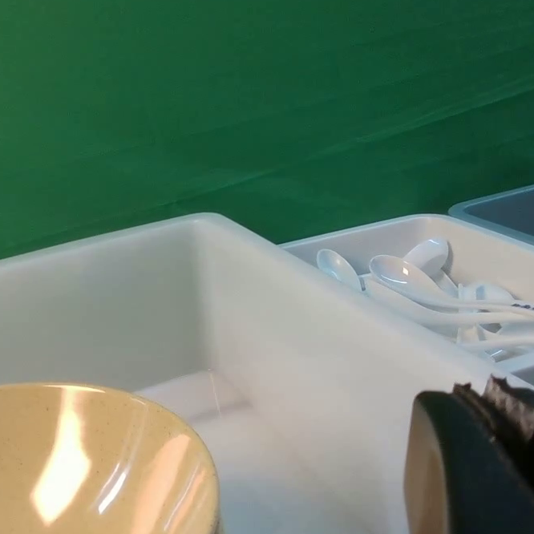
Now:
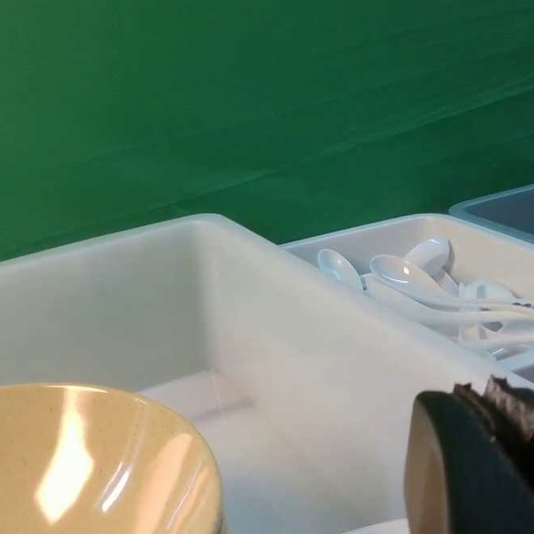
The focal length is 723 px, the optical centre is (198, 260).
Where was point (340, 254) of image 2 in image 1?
[339, 254]
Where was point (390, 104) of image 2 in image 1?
[390, 104]
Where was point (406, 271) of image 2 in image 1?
[405, 272]
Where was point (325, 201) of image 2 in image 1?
[325, 201]
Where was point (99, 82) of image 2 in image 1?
[98, 80]
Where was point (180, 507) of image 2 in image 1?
[177, 508]
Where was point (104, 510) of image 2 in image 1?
[100, 511]
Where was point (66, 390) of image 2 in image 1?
[63, 389]
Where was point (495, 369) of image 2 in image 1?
[495, 370]
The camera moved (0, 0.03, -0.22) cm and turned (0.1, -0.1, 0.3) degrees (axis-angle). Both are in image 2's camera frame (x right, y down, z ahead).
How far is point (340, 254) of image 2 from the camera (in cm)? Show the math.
In image 1: (339, 254)
Lens distortion: small
Without the rotation = (339, 254) rotated by (-0.1, 0.1, -0.3) degrees = (340, 255)
Shift in y = 255 − 254 = 1 px, too small to triangulate
Depth ≈ 69.1 cm
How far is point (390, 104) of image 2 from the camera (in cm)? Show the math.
In image 1: (390, 104)
Lens distortion: small
Without the rotation = (390, 104) rotated by (-0.1, 0.1, -0.3) degrees = (390, 104)
Shift in x = 390 − 390 = 0 px, too small to triangulate
Depth ≈ 71.2 cm
